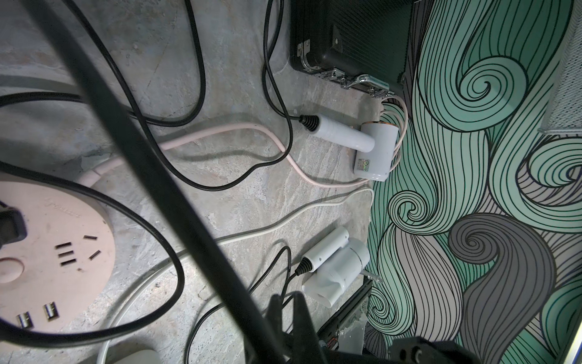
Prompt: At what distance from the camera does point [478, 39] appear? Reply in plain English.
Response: The camera is separated from point [478, 39] by 42.2 centimetres.

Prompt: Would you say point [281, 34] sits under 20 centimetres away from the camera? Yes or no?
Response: no

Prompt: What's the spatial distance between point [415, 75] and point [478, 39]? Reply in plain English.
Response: The distance from point [415, 75] to point [478, 39] is 11.7 centimetres.

